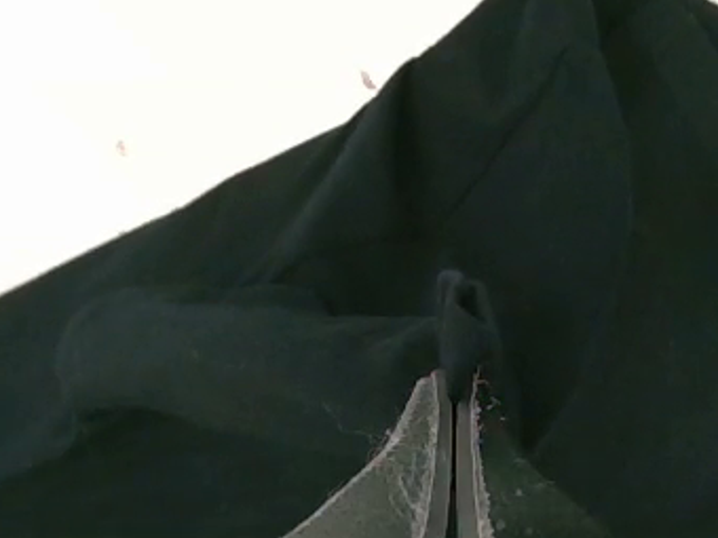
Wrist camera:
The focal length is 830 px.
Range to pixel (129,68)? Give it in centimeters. The depth is 42.3 centimeters.
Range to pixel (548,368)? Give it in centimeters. The depth is 29.3 centimeters.
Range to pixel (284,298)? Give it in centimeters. The depth is 32.6 centimeters.
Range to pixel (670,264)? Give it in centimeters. The depth is 28.7 centimeters.
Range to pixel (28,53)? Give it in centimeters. The depth is 45.2 centimeters.
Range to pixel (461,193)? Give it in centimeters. The depth is 32.1 centimeters.
